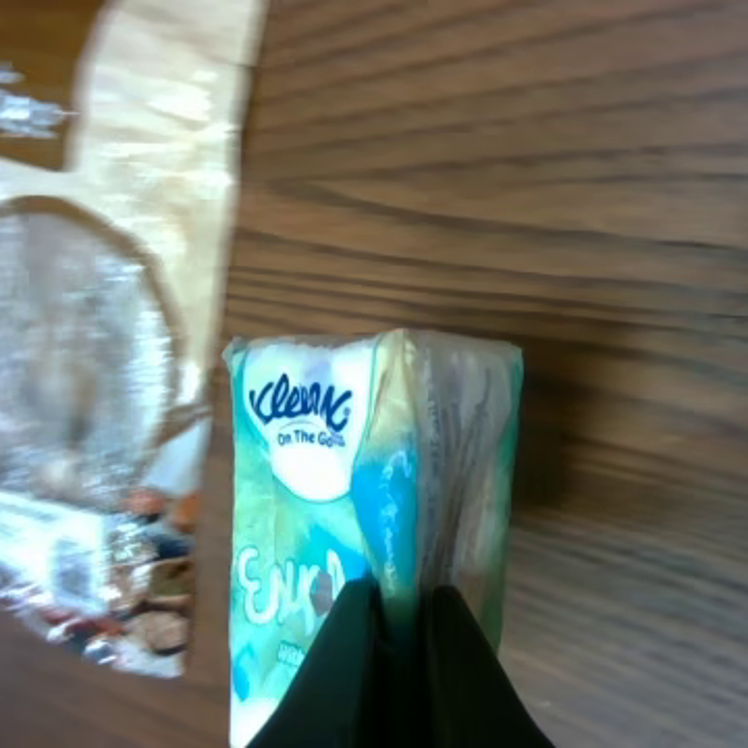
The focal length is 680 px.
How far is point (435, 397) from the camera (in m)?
0.100
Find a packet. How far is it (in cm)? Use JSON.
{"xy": [375, 416], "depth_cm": 9.8}
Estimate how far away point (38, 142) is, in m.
0.185
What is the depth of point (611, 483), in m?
0.139
